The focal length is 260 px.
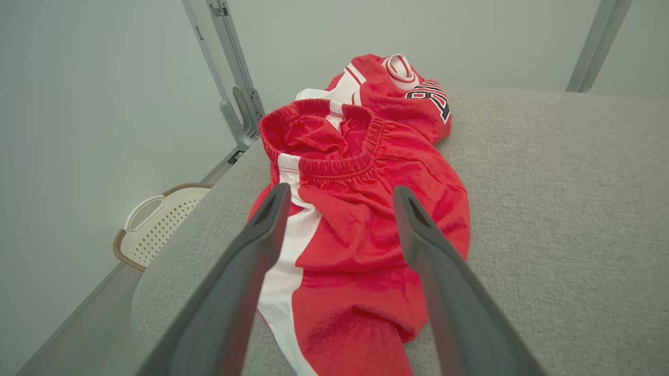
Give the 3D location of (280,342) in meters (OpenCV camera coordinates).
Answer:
(-0.036, 0.108, 0.166)

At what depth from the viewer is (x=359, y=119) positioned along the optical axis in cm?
28.3

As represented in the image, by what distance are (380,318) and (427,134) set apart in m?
0.186

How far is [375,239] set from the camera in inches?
7.26

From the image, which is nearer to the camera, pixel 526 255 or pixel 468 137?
pixel 526 255

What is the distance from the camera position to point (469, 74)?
25.79 inches

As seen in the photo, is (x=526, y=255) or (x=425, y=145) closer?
(x=526, y=255)

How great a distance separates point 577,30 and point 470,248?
66.9 cm

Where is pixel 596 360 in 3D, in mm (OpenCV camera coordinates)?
(157, 108, 140)

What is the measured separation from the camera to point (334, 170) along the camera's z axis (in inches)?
8.30

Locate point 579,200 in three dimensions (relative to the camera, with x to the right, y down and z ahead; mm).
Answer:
(211, 18, 210)

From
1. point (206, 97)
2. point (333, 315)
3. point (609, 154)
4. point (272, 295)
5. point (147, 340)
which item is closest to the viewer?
point (333, 315)

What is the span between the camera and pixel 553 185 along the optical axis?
0.225 meters

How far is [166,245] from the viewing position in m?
0.265

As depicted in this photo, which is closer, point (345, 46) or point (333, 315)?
point (333, 315)

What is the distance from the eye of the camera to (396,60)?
340 mm

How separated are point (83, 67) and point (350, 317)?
645 mm

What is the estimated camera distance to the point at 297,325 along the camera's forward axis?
15.3cm

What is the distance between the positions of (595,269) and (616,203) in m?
0.075

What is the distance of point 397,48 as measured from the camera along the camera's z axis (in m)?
0.666

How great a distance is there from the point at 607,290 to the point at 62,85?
2.518 feet

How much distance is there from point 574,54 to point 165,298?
0.876m

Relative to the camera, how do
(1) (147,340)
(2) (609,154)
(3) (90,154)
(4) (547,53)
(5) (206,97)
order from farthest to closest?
1. (5) (206,97)
2. (4) (547,53)
3. (3) (90,154)
4. (2) (609,154)
5. (1) (147,340)
